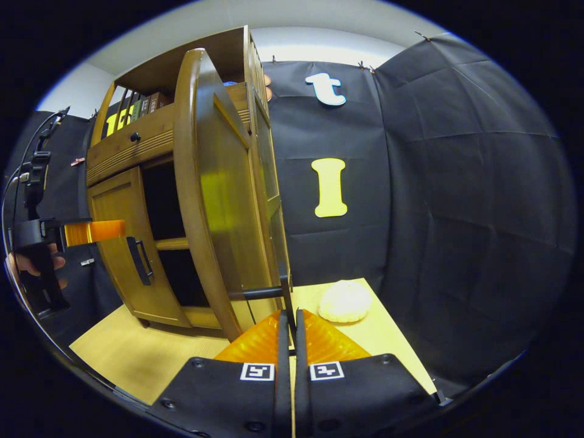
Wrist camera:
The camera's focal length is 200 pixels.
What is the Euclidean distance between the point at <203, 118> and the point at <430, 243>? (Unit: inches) ~37.8 inches
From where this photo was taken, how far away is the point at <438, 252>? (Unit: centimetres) It's 68.0 centimetres away.
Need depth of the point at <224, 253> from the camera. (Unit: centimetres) About 13.4 centimetres from the camera.
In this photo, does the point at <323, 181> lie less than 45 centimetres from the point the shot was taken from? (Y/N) N
